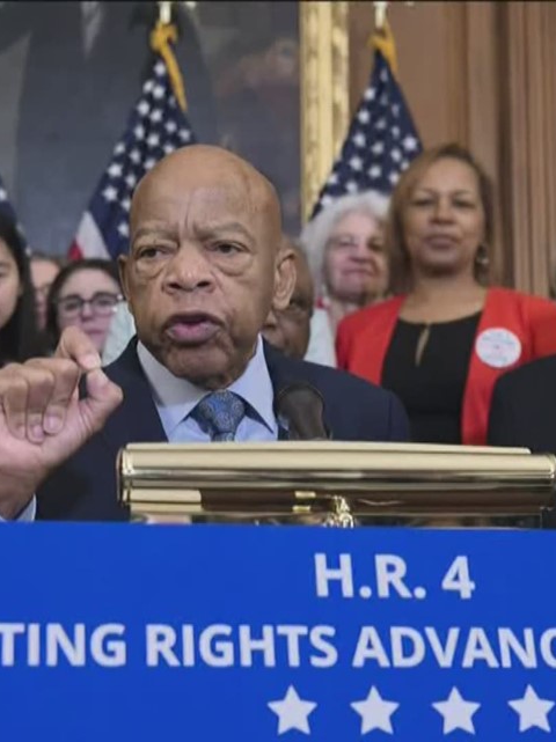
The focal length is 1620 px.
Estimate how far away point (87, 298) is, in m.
5.234
